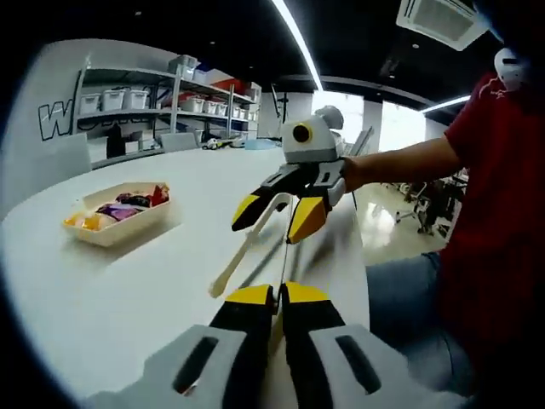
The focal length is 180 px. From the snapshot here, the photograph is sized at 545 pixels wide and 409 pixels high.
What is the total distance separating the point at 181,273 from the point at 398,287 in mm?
332

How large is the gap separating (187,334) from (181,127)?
11.344 feet

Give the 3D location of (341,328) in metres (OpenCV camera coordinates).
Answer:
(0.026, 0.050, 0.056)

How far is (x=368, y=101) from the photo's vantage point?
443.5 cm

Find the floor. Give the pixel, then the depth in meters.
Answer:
(387, 230), 2.071 meters

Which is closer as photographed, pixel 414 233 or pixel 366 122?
pixel 414 233

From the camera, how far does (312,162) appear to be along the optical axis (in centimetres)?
23.5

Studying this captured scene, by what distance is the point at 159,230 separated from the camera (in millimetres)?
203

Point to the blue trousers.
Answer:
[410, 315]

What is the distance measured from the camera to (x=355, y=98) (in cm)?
456.2

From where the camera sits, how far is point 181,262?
0.156 metres

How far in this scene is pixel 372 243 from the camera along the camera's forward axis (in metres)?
1.774

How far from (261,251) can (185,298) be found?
0.318 ft

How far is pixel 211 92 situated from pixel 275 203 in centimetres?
387.4

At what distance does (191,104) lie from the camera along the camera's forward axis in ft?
8.113

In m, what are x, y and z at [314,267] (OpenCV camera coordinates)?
(0.039, 0.064, 0.170)

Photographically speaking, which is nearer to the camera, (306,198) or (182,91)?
(306,198)

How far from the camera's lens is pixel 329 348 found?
0.046m

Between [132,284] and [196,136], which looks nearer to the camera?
[132,284]
